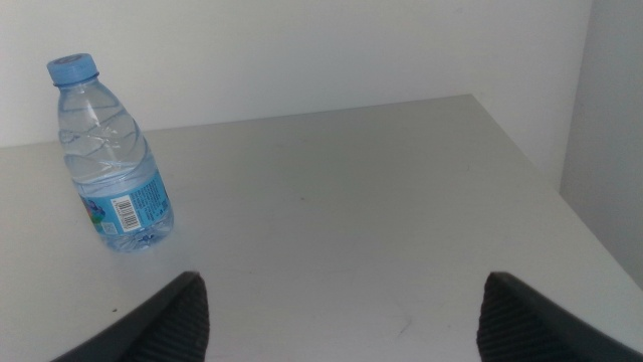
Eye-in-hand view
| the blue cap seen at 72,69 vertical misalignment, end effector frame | Up 3.2 centimeters |
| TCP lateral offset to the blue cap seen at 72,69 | Left 18.7 centimeters |
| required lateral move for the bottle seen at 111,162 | Left |
